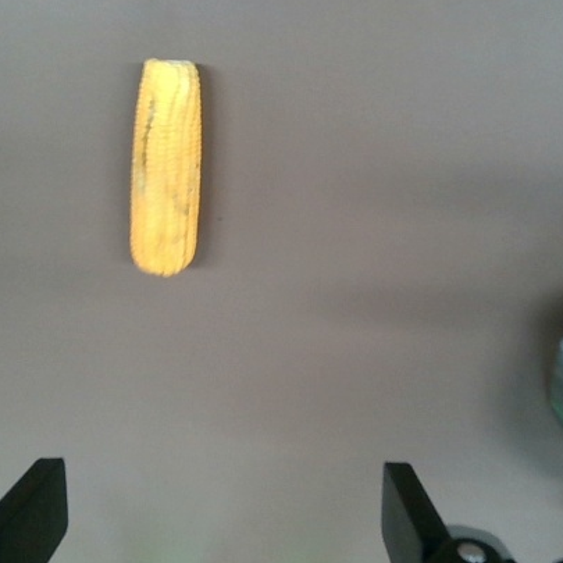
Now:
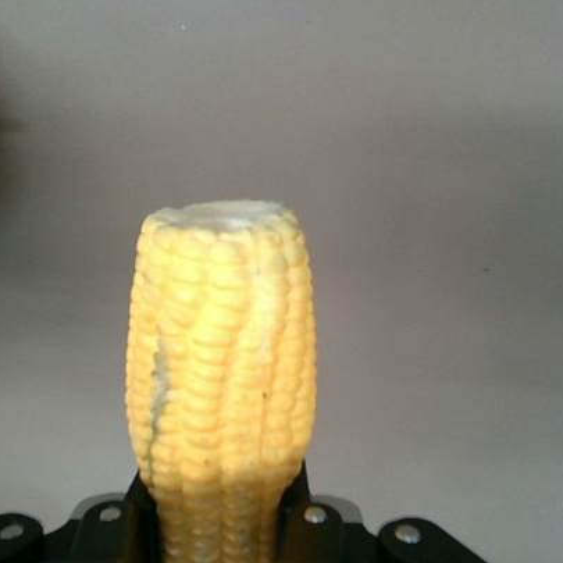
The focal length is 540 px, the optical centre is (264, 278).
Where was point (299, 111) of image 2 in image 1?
[13, 67]
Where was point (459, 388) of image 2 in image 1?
[216, 348]
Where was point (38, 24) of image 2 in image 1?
out of view
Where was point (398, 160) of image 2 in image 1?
[115, 115]
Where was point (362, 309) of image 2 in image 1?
[108, 269]
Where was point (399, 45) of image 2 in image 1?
[96, 0]
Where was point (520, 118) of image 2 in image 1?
[221, 72]
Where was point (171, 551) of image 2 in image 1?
moved
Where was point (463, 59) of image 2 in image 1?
[158, 14]
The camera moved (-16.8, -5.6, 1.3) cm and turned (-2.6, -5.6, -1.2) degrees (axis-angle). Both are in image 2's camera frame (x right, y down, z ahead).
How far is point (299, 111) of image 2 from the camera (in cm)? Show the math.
Same point in image 1: (13, 67)
Lens distortion: small
Corrected for the turn = (13, 67) rotated by (2.6, 5.6, 1.2) degrees = (75, 43)
Disparity in x = 75 - 299 = -224 px
Pixels from centre = 75 - 264 = -189 px
Depth = (focal length * move right - pixels from centre * move ahead) / disparity = (540 * (-16.8) - (-189) * 1.3) / (-224) = (-9072 - (-245.7)) / (-224) = -8826.3 / (-224) = 39.4 cm
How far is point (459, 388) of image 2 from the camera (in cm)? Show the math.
Same point in image 1: (216, 348)
Lens distortion: small
Corrected for the turn = (216, 348) rotated by (2.6, 5.6, 1.2) degrees = (268, 323)
Disparity in x = 268 - 459 = -191 px
Pixels from centre = 268 - 264 = 4 px
Depth = (focal length * move right - pixels from centre * move ahead) / disparity = (540 * (-16.8) - 4 * 1.3) / (-191) = (-9072 - 5.2) / (-191) = -9077.2 / (-191) = 47.5 cm
